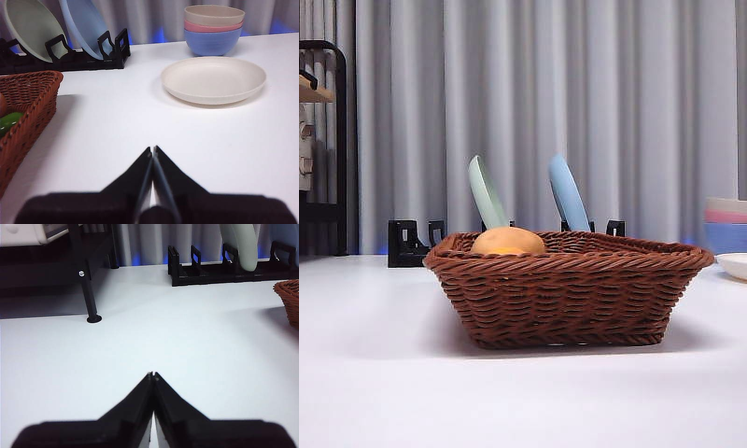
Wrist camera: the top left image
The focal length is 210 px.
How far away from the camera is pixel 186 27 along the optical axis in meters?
0.526

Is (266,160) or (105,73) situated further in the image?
(105,73)

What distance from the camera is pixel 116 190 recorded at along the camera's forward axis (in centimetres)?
7.9

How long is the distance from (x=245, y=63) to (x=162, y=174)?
417mm

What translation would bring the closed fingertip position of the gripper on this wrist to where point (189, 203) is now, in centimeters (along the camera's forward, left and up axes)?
(-6.8, -0.9, 0.6)

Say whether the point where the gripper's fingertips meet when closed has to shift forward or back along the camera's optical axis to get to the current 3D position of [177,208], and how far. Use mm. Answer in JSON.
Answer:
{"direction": "back", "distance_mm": 54}

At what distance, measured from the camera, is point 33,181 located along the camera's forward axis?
0.260 metres

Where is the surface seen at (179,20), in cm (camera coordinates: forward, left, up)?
(70.1, -8.6, 30.1)

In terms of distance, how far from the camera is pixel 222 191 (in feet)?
0.741

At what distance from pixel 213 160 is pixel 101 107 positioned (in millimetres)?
230

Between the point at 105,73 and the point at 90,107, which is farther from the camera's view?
the point at 105,73

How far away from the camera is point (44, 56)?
0.560 metres

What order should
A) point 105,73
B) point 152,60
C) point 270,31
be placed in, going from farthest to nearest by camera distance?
point 270,31
point 152,60
point 105,73

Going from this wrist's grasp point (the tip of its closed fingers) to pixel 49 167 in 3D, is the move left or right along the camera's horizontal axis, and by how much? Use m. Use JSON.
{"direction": "left", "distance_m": 0.136}

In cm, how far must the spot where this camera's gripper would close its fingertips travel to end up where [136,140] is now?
18.6

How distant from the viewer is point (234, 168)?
24.9 centimetres

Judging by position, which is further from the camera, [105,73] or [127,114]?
[105,73]

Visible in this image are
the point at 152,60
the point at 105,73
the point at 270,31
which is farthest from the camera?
the point at 270,31

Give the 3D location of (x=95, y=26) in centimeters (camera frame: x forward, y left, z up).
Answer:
(59.8, 16.4, 23.9)

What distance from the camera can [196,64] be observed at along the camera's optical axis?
49.1 centimetres

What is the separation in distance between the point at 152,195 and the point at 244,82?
299 millimetres

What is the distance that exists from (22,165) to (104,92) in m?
0.214

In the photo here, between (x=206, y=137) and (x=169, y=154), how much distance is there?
0.204 ft

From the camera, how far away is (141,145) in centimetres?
29.7

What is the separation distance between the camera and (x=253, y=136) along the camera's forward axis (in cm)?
29.2

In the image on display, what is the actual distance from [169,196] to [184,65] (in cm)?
43.3

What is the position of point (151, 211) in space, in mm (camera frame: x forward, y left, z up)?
(113, 1, -54)
